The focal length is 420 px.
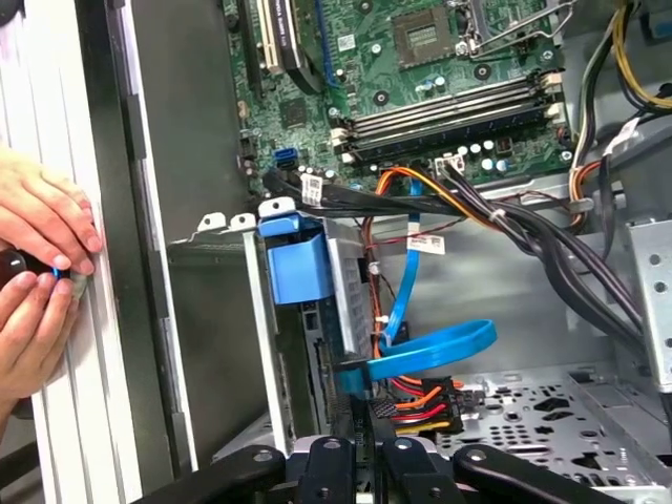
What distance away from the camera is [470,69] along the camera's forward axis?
0.998 ft

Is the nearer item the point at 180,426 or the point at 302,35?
the point at 180,426

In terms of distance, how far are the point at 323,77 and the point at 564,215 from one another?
0.20 metres

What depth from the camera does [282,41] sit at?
26.9 centimetres

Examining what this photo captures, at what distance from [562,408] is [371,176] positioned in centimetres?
20.2

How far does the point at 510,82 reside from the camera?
291 millimetres

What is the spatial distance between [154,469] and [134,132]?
0.16 metres

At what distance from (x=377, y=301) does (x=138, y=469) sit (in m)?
0.15

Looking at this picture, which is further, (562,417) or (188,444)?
(562,417)

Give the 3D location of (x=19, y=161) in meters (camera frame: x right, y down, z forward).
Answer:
(-0.307, -0.093, 0.403)

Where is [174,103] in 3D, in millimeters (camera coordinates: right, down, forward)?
(-96, -93, 250)

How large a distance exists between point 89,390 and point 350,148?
35.1cm

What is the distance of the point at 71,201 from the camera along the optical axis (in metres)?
0.40

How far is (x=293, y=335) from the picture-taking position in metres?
0.19

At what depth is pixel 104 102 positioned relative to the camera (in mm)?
197

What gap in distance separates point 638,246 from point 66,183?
1.513 ft

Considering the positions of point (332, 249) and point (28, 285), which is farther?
point (28, 285)

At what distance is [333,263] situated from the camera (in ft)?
0.64

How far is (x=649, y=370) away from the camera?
17.5 cm

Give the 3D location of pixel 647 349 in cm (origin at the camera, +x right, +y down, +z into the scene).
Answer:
(11.6, 3.4, 15.3)

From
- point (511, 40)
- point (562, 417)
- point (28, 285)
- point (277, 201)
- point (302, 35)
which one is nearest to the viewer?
point (277, 201)

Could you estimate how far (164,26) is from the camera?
0.25 m

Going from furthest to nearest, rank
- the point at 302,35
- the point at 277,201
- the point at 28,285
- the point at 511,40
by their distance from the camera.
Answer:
the point at 28,285, the point at 511,40, the point at 302,35, the point at 277,201
